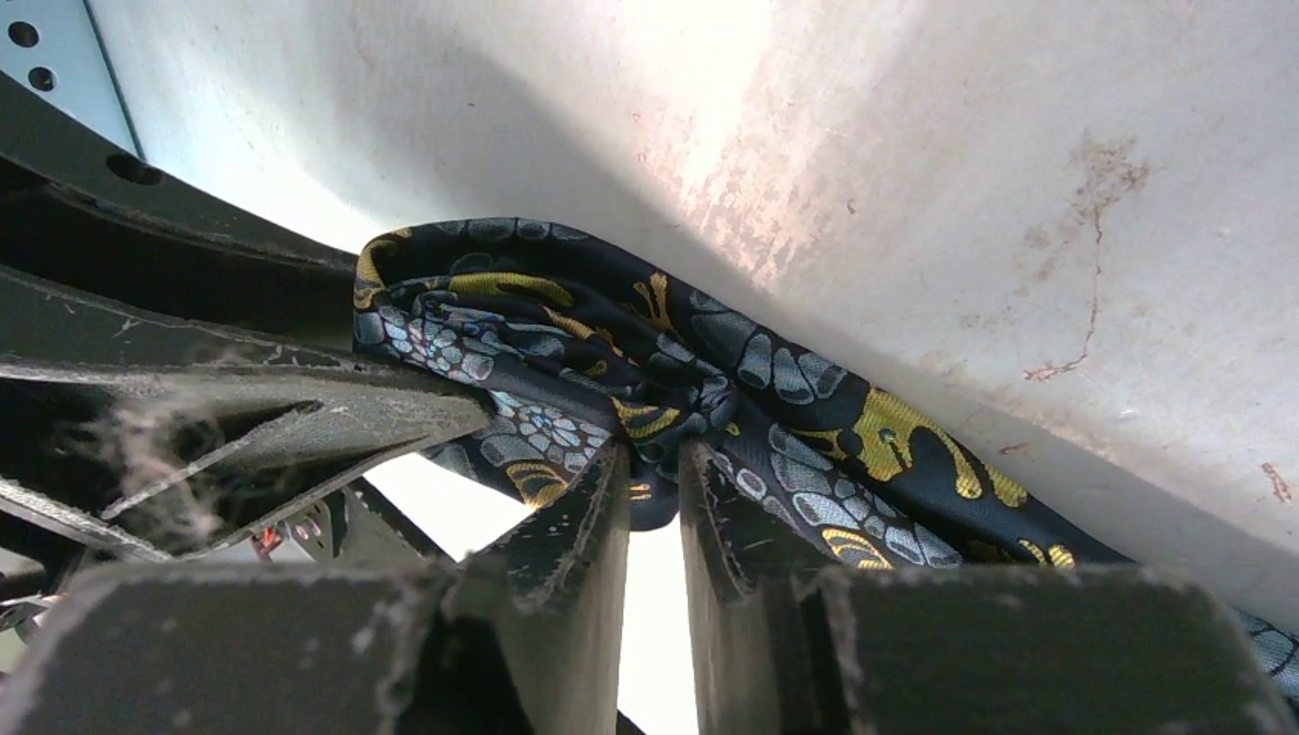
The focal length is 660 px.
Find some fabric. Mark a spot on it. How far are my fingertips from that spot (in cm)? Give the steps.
Where the fingertips would meet: at (651, 447), depth ≈ 14.9 cm
Fabric: at (503, 302), depth ≈ 14.8 cm
Ahead = object depth − fingertip depth = 14.8 − 14.9 = -0.1 cm
Right of the fingertips ≈ -3.3 cm
Down from the fingertips ≈ -3.3 cm
Total distance = √(ahead² + right² + down²) = √((-0.1)² + (-3.3)² + (-3.3)²) = 4.7 cm
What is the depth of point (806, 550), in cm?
8.3
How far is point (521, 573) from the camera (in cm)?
7.5
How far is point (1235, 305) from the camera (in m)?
0.095
